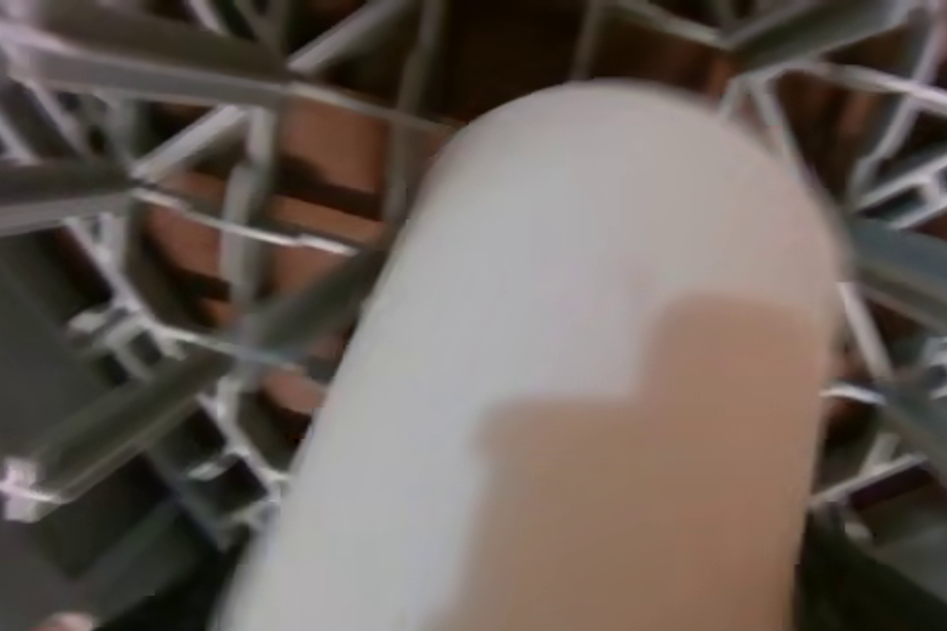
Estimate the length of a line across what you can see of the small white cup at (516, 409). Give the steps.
True size ~ 6.3 cm
Endpoints: (336, 378), (811, 460)
Apparent size = sqrt((811 - 336)**2 + (460 - 378)**2) = 482 px
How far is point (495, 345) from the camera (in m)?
0.074
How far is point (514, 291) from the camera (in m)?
0.076
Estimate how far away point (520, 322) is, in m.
0.075
